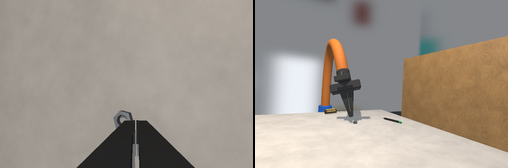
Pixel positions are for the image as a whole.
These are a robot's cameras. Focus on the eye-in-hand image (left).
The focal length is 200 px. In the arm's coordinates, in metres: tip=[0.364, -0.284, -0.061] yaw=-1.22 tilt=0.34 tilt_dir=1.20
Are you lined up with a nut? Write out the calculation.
Nut: at (119, 116)
Where the gripper would land: (143, 121)
Error right in the image ≈ -0.022 m
Error up in the image ≈ 0.006 m
Image right, in the arm's axes = (cos(yaw), sin(yaw)) = (cos(-1.22), sin(-1.22)) = (0.344, -0.939)
Image up, in the arm's axes = (-sin(yaw), cos(yaw)) = (0.939, 0.344)
Move = error right × image right + error up × image up = -0.022 × (0.344, -0.939) + 0.006 × (0.939, 0.344) = (-0.002, 0.023) m
Target = tip + move = (0.364, -0.284) + (-0.002, 0.023) = (0.362, -0.261) m
Distance to move = √((-0.002)² + 0.023²) = 0.023 m
Lined up (within 0.02 m)? 0.023 ≥ 0.02, so no
